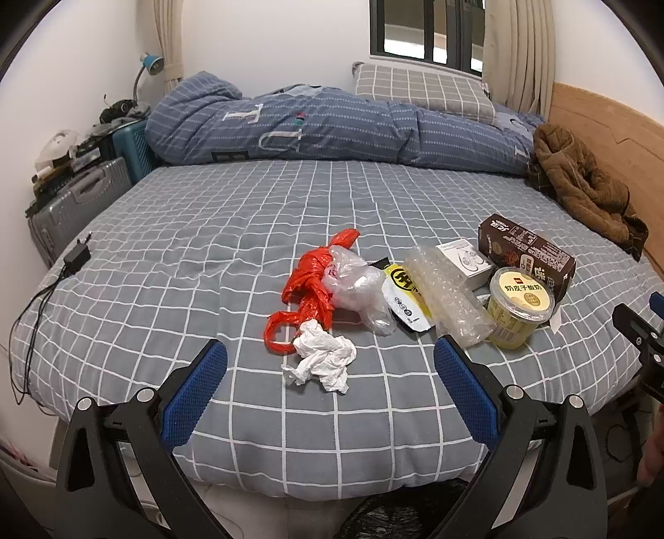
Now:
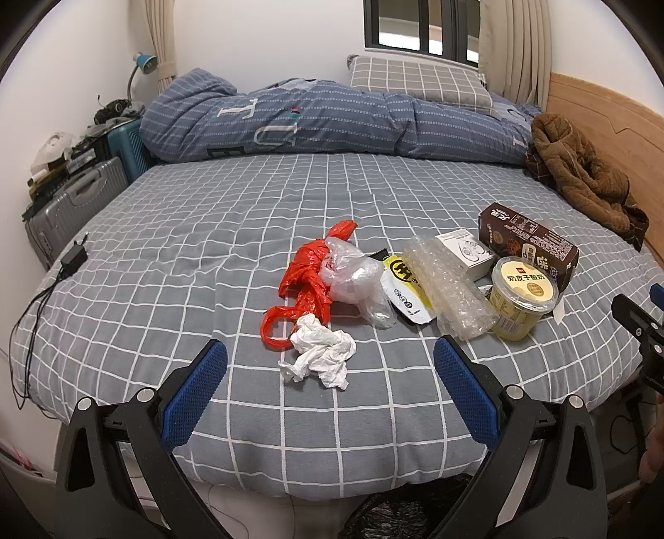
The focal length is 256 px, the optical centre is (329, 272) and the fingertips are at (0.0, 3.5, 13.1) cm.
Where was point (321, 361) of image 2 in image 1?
[322, 365]
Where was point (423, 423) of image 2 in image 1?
[420, 427]
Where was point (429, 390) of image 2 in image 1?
[426, 396]
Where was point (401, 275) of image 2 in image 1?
[401, 283]
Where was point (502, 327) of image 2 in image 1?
[498, 336]
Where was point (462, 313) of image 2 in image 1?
[460, 321]
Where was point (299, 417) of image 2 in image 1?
[300, 419]
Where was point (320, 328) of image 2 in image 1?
[322, 334]
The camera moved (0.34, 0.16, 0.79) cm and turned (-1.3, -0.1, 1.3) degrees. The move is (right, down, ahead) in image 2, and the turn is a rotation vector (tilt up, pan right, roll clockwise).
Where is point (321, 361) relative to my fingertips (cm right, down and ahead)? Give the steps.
Same point in image 1: (322, 365)
Lens distortion: small
Without the rotation = (322, 365) rotated by (1.3, 0.1, -1.3) degrees = (325, 359)
Shift in x = 325 - 321 = 4 px, too small to triangulate
Estimated depth ≈ 21.4 cm
Right of the camera ≈ -0.7 cm
Down from the camera ≈ 7.7 cm
Offset = (right, down, depth) - fingertips = (-0.7, 7.7, 21.4) - (0.0, 3.5, 13.1) = (-0.7, 4.2, 8.3) cm
If I closed now, would that point be between the fingertips? no
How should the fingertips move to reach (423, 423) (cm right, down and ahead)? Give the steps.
Same point in image 1: (420, 427)
Lens distortion: too large to triangulate
Estimated depth ≈ 18.3 cm
Right of the camera ≈ 8.2 cm
Down from the camera ≈ 13.1 cm
Offset = (right, down, depth) - fingertips = (8.2, 13.1, 18.3) - (0.0, 3.5, 13.1) = (8.2, 9.6, 5.2) cm
If I closed now, would that point be between the fingertips? no
